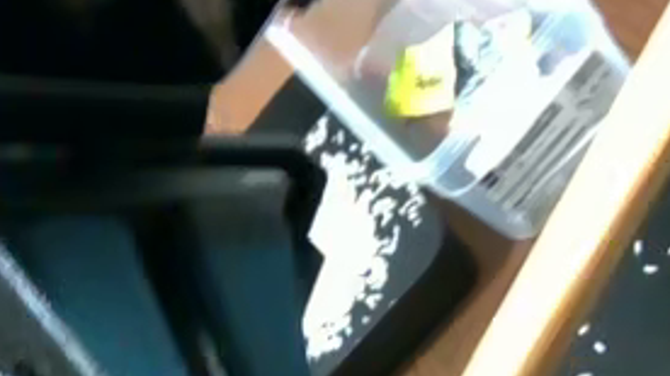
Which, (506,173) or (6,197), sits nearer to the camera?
(6,197)

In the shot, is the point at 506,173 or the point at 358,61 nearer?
the point at 506,173

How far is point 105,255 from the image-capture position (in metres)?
0.124

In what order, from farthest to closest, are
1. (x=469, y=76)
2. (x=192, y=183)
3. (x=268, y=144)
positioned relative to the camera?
(x=469, y=76) > (x=268, y=144) > (x=192, y=183)

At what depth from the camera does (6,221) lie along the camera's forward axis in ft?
0.403

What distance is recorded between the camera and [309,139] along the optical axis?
652 mm

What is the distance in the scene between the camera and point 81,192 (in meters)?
0.133

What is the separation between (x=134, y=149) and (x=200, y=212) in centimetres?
2.2

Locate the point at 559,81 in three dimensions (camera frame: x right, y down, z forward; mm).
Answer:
(110, -52, 378)

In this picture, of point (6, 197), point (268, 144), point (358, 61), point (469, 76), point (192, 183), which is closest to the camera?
point (6, 197)

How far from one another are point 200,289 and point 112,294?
0.016 m

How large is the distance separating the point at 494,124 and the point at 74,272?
298 millimetres

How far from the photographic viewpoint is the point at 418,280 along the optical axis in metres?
0.434

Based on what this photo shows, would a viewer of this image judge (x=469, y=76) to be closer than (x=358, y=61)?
Yes

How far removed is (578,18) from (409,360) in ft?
0.705

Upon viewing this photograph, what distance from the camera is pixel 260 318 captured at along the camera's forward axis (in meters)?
0.131

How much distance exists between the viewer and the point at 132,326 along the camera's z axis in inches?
4.65

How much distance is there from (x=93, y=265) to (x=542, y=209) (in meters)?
0.329

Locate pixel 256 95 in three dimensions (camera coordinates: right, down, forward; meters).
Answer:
(-0.070, -0.084, 0.757)

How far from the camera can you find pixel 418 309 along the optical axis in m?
0.443

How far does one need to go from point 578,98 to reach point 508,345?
333 mm

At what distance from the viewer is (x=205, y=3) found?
12.6cm

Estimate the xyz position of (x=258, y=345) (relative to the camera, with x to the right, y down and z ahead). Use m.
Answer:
(-0.012, 0.025, 0.127)
